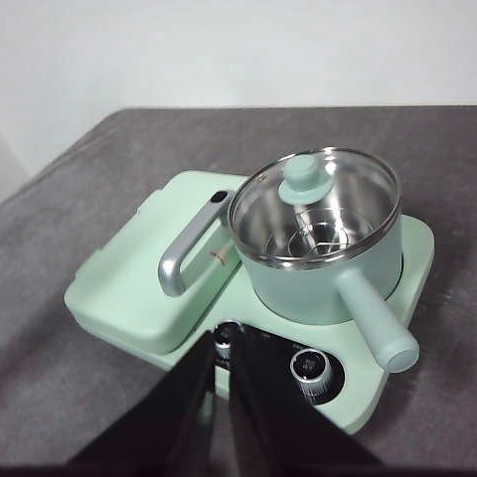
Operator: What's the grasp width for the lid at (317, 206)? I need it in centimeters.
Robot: 9.7 cm.
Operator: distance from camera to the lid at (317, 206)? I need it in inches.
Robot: 16.4 in.
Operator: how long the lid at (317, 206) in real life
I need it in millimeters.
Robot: 151 mm.
